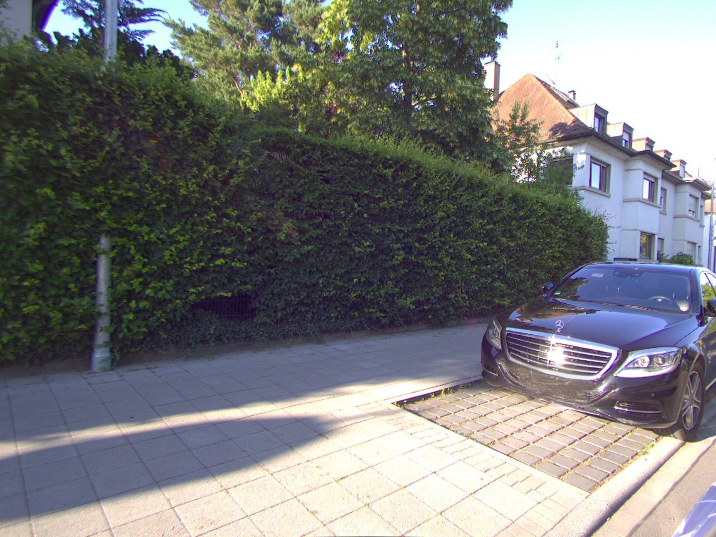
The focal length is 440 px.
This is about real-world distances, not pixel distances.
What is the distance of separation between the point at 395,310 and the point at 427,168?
2.35 m

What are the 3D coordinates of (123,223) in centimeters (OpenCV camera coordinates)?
(-253, -46, 487)

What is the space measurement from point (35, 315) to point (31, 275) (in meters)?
0.38

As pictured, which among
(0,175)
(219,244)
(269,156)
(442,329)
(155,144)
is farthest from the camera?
(442,329)

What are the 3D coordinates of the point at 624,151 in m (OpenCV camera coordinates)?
(13.38, -5.61, 21.86)

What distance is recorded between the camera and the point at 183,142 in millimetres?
5096

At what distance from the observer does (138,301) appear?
4895 mm

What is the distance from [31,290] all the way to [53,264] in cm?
30

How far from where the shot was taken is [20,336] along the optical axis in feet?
14.4

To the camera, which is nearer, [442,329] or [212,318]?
[212,318]

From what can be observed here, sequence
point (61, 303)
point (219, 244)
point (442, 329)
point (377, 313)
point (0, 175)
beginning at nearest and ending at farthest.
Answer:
1. point (0, 175)
2. point (61, 303)
3. point (219, 244)
4. point (377, 313)
5. point (442, 329)

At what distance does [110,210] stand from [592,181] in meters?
24.6

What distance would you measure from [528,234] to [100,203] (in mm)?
8424

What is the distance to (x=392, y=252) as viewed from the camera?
7.17m

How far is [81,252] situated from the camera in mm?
4687

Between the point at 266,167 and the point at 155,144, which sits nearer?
the point at 155,144

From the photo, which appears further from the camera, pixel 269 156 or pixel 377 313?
pixel 377 313

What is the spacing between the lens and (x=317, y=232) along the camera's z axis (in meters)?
6.29

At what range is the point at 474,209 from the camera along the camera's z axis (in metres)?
8.26

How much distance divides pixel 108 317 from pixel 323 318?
9.49 feet

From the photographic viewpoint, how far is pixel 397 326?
788 centimetres

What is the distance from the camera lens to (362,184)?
22.1 feet

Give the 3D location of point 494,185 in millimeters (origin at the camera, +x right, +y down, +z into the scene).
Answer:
(2721, -1602, 8770)
